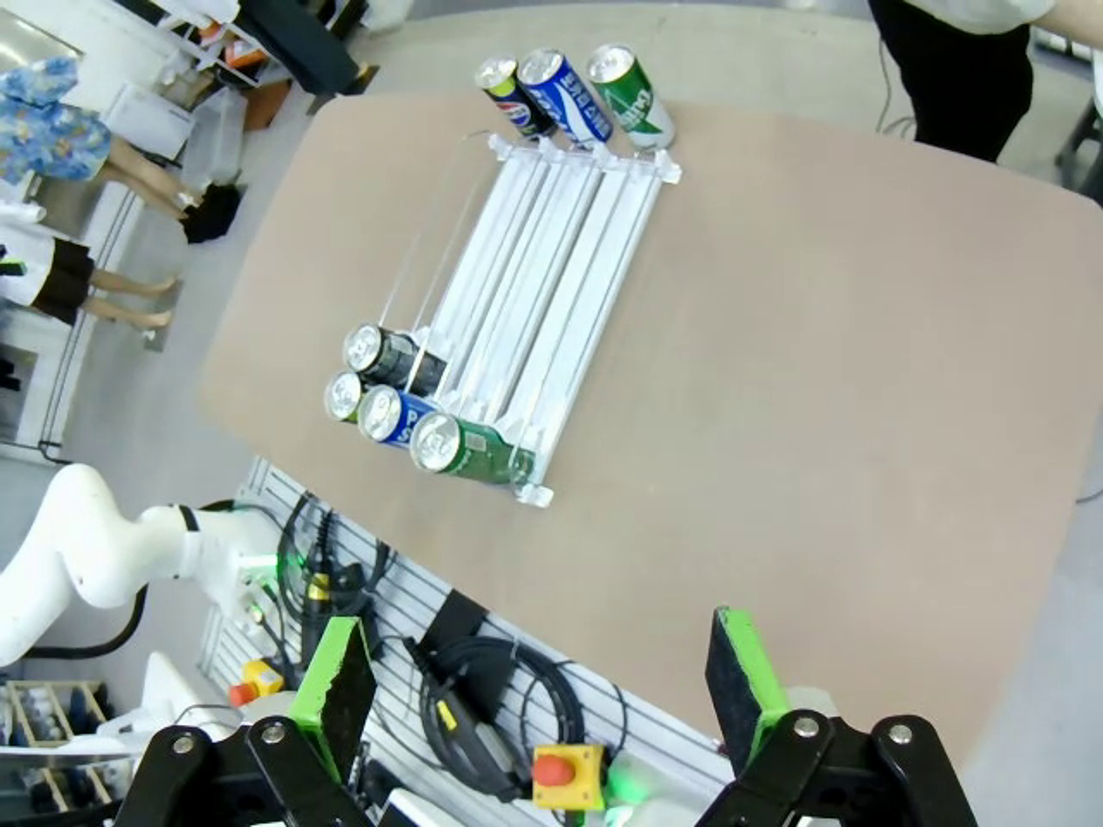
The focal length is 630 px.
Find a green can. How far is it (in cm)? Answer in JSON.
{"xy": [454, 447], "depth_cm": 51.0}
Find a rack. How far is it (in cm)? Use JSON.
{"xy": [514, 326], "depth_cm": 66.9}
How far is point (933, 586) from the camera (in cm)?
44.2
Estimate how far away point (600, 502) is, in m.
0.595
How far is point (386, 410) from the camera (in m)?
0.550
